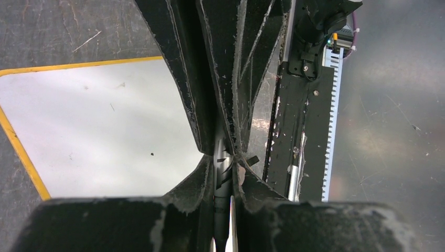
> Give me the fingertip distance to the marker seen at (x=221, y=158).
It measures 40 mm.
